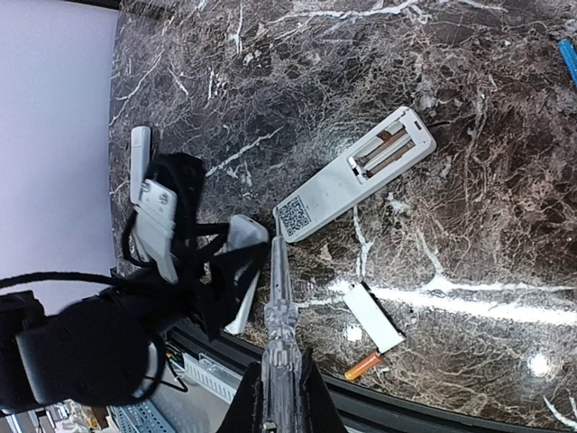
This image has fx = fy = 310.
Estimate how far from the lens the point at (448, 19) is.
A. 373 millimeters
B. 80 millimeters
C. 807 millimeters
D. 172 millimeters
-> D.
How far does the point at (188, 377) sit from the point at (39, 34)?
A. 2369 millimeters
B. 1417 millimeters
C. 848 millimeters
D. 507 millimeters
-> C.
Depth to the point at (231, 108), please.
A. 176 millimeters
B. 334 millimeters
-> B.
Compute the depth of the point at (188, 377) in camera coordinates.
A. 470 millimeters
B. 845 millimeters
-> A.
Estimate the true distance between the point at (424, 382) and the point at (448, 19).
A. 84 millimeters
B. 46 millimeters
C. 155 millimeters
D. 285 millimeters
-> D.
What's the distance from my viewpoint to the point at (56, 142)?
A. 1228 millimeters
B. 581 millimeters
-> B.
Judge whether the point at (424, 382) lies more than 100 millimeters away from the camera.
A. No
B. Yes
-> B.
Is the point at (39, 34) more in the foreground than the point at (225, 42)?
A. No
B. Yes
-> A.
